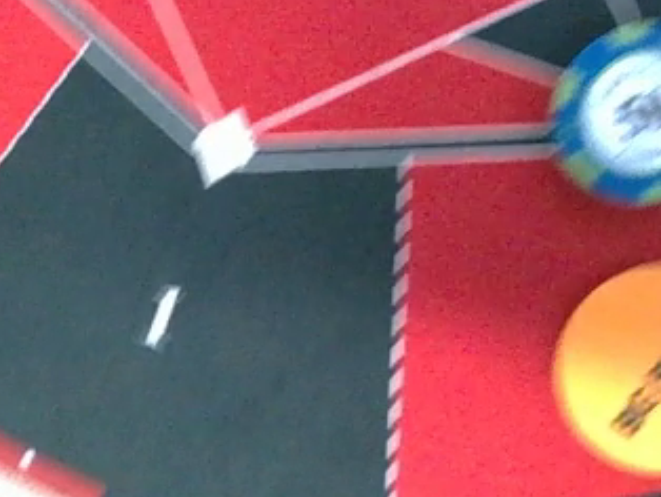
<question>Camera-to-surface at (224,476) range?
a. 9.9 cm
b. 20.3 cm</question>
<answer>b.</answer>
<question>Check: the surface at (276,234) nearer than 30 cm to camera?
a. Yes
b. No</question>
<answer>a.</answer>
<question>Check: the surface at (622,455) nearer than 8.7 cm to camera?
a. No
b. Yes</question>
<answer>a.</answer>
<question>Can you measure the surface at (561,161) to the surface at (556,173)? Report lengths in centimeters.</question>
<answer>0.3 cm</answer>
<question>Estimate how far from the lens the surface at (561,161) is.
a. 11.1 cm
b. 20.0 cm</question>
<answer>b.</answer>
